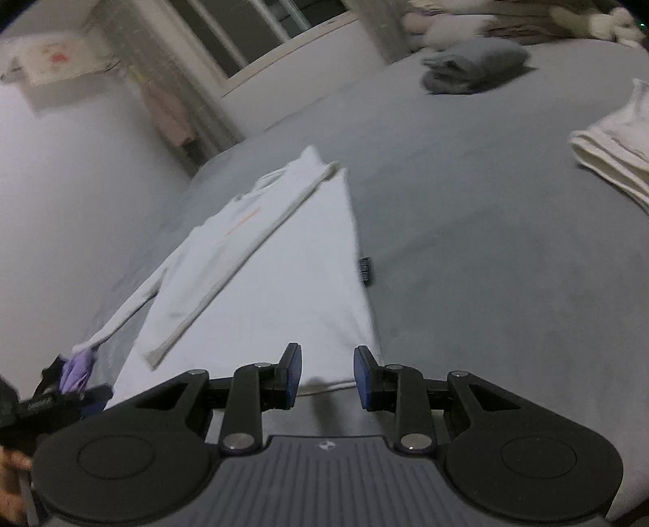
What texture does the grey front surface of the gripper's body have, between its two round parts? It has a pattern of thin parallel ridges.
depth of the surface at (147, 153)
Reply in plain English. The depth is 1.99m.
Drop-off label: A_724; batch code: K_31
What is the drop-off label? The drop-off label is A_724.
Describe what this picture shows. A black gripper is in front of a grey bed with a white long-sleeved top spread out on it, and folded cloth items lie farther back and to the right.
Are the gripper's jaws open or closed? They are open.
